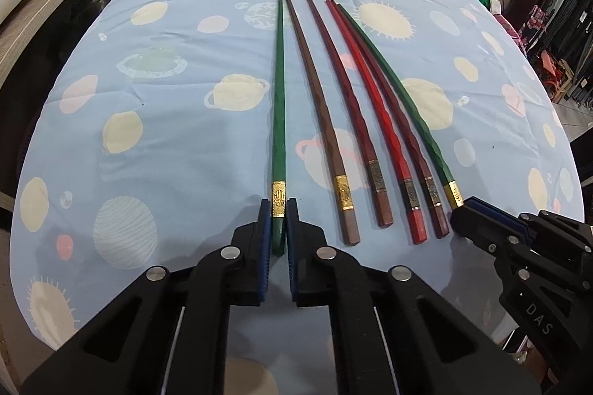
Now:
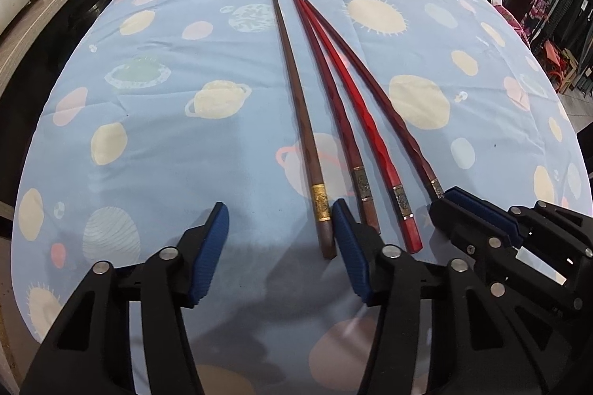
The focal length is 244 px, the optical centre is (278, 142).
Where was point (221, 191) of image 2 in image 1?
[243, 183]
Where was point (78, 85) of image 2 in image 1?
[87, 73]
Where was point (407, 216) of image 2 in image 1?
[414, 208]
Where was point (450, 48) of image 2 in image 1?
[453, 55]
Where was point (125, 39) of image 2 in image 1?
[137, 29]
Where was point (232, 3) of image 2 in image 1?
[246, 0]
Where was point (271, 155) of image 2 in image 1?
[292, 147]
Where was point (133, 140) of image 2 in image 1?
[150, 130]
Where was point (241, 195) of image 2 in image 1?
[263, 185]
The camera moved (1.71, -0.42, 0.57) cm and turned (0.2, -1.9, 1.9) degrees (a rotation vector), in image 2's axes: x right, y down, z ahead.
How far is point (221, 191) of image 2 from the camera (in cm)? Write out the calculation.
Match in image 1: (243, 183)
Lens distortion: small
Corrected for the turn = (243, 183) rotated by (-0.2, 1.9, -1.9) degrees = (253, 185)
Shift in x = 253 - 221 = 32 px
Pixels from centre = 253 - 278 = -25 px
Depth = (focal length * move right - pixels from centre * move ahead) / shift = (244 * 1.71 - (-25) * 0.57) / 32 = (417.24 - (-14.25)) / 32 = 431.49 / 32 = 13.5 cm
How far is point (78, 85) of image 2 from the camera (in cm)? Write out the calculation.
Match in image 1: (87, 73)
Lens distortion: too large to triangulate
Estimated depth: about 17.7 cm
